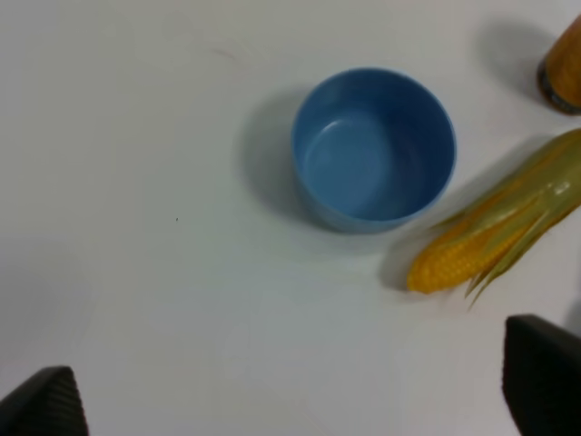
Question: From where this photo was taken, how far away is the point at (351, 409)? Tell me briefly.
Answer: 14.5 inches or so.

Question: What depth would a depth sensor at the camera report for the point at (334, 187)? Tell me briefly.
Answer: 16.2 inches or so.

Question: How much distance separates the camera from the point at (375, 398)? Tell me briefly.
Answer: About 14.6 inches from the camera.

Question: Is the point at (489, 24) less than 40 inches away from where the picture was taken?
Answer: Yep

Question: Find the real distance, not the image one, between the point at (164, 287) and the point at (49, 84). Tell me briefly.
Answer: roughly 7.4 inches

Question: Judge whether the point at (49, 84) lies more than 28 inches away from the camera.
Answer: Nope

